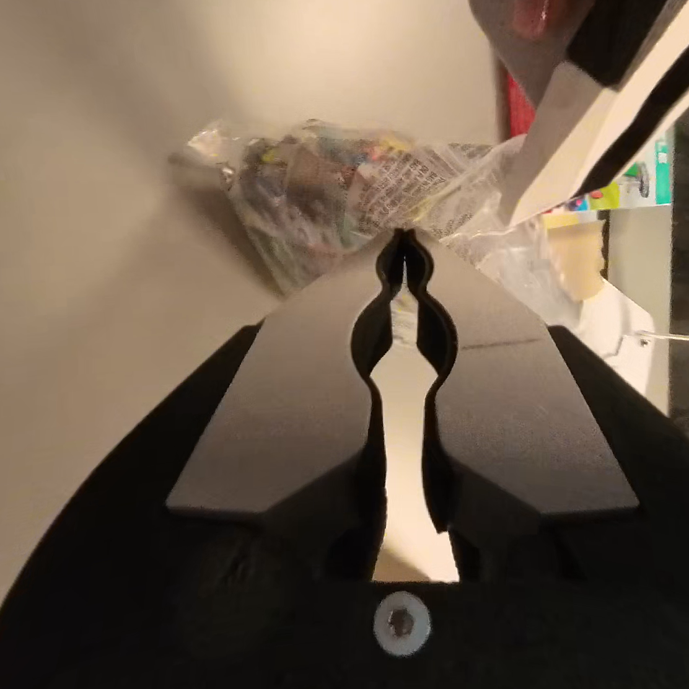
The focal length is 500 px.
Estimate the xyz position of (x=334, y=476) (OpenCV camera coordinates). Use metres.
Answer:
(-0.001, 0.017, 0.073)

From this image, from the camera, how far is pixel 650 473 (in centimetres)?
6.7

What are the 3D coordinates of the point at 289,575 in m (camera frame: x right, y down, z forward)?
(-0.005, 0.026, 0.062)

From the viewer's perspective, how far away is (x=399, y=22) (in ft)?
1.065

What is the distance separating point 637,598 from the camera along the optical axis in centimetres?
5.6

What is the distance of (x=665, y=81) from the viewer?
0.401 ft

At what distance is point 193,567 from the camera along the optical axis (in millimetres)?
66

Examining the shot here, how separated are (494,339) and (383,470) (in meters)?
0.256

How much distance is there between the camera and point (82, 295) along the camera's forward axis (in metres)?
0.255

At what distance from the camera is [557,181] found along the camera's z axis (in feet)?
0.412

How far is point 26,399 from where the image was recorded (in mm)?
251

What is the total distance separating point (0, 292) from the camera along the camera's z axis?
238 millimetres

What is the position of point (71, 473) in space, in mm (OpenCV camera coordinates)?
(-125, 57, 265)
